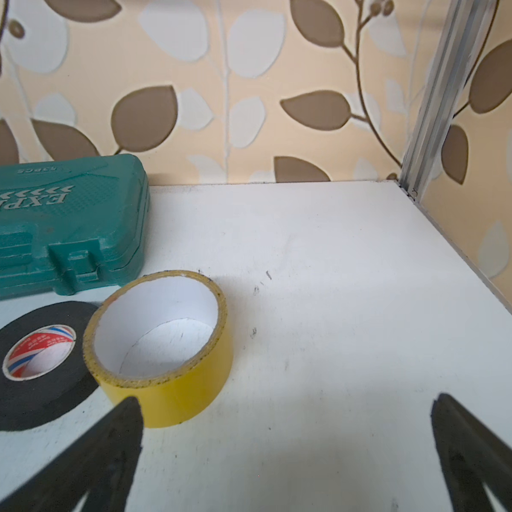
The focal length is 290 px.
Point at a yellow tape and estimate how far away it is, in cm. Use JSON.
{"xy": [173, 395], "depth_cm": 17.3}
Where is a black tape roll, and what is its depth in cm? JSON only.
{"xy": [10, 404], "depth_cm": 18.3}
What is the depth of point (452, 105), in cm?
40.8
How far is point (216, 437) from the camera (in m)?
0.191
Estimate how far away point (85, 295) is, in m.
0.276
